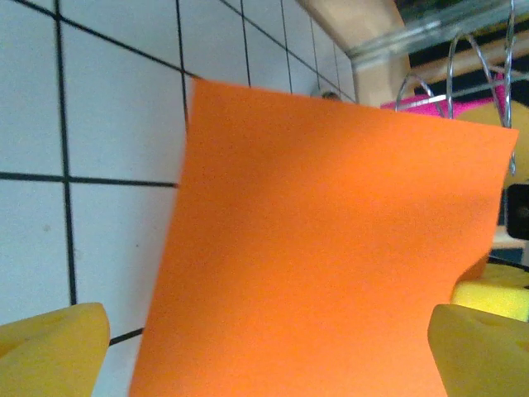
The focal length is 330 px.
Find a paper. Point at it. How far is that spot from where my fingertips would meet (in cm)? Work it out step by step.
Where the fingertips would meet: pixel (267, 319), depth ~ 9.4 cm
Paper: pixel (331, 248), depth ~ 19.6 cm
Ahead = object depth - fingertip depth = 19.6 - 9.4 = 10.2 cm
Right of the fingertips ~ 3.9 cm
Down from the fingertips ~ -0.5 cm
Distance = sqrt(ahead**2 + right**2 + down**2) = sqrt(10.2**2 + 3.9**2 + (-0.5)**2) = 10.9 cm
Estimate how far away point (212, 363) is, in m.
0.19
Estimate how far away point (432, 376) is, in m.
0.18
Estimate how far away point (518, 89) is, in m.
0.61
